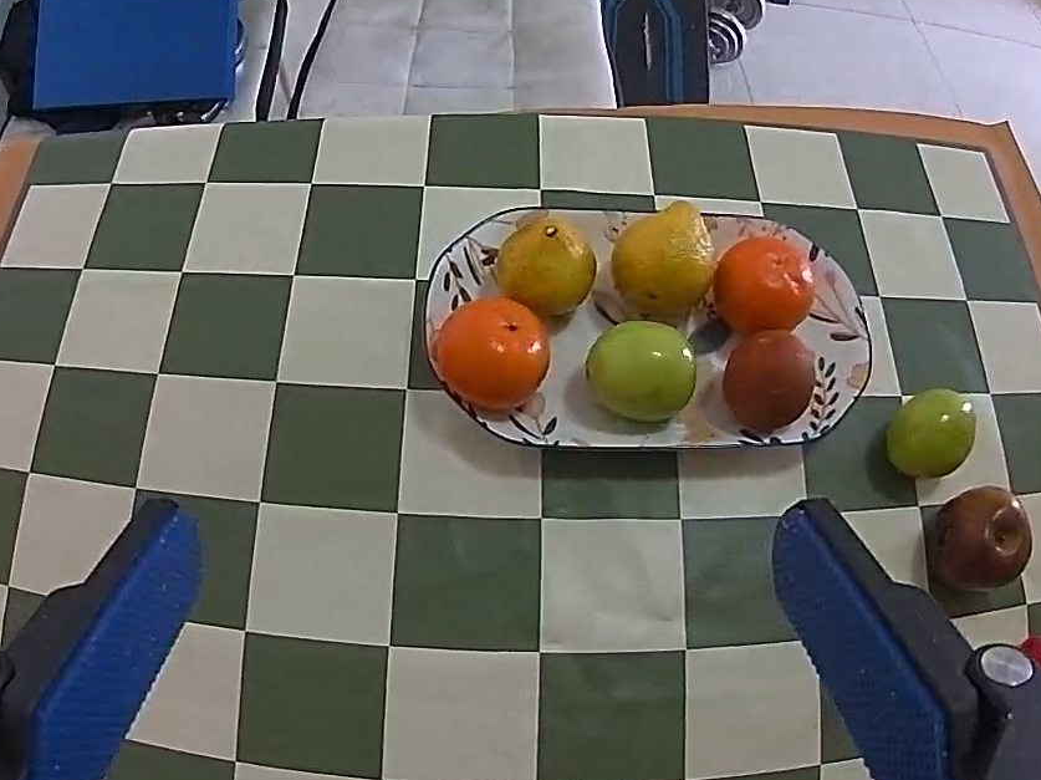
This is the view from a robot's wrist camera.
**Taking depth into account, what's the distance between the brighter orange fruit near <488, 351> and the green apple near <639, 363> (cm)?**
8.0 cm

**Taking depth into account, what's the distance between the brown apple near <978, 536> and the fruit plate near <564, 413> (cm)?**
25.2 cm

**For a two-finger grasp, how wide is the brighter orange fruit near <488, 351> (cm)?**
6.0 cm

